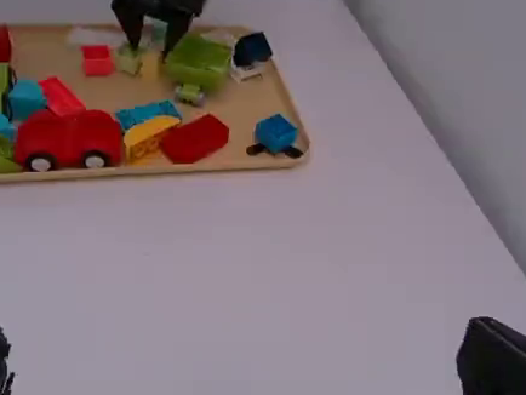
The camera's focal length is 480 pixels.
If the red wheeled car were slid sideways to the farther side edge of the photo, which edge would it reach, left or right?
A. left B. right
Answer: B.
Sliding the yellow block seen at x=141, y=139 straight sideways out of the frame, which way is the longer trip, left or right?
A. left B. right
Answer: B.
